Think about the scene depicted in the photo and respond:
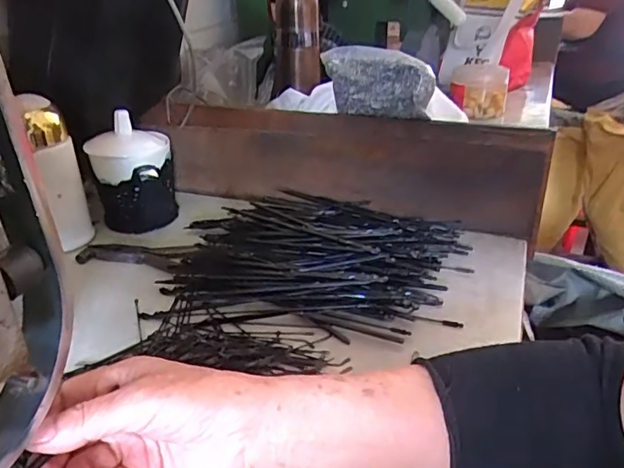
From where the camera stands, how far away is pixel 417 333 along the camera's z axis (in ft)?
1.45

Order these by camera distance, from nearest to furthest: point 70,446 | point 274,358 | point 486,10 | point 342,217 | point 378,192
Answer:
point 70,446 → point 274,358 → point 342,217 → point 378,192 → point 486,10

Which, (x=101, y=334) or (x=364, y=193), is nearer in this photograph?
(x=101, y=334)

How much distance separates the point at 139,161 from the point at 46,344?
0.35 m

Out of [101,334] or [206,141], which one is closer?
[101,334]

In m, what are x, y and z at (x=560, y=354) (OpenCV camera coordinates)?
(0.151, 0.074, 0.331)

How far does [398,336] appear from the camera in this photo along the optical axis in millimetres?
436

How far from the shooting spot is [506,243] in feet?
1.91

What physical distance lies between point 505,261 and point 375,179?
173mm

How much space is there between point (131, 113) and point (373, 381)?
42.3cm

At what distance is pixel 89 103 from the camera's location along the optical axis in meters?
0.58

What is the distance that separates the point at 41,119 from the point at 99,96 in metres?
0.08

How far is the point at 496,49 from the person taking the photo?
50.44 inches

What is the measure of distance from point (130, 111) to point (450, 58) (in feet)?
2.83

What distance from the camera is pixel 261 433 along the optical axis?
27.1cm

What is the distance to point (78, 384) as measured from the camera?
0.29m

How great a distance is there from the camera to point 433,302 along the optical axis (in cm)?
47.9

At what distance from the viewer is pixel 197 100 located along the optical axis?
787 mm

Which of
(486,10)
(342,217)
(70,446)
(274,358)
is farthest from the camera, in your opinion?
(486,10)

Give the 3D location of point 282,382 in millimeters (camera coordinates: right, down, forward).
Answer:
(-16, 79, 285)

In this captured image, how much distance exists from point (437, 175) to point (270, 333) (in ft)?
0.93

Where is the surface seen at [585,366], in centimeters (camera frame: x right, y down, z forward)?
(16.1, 7.8, 32.1)
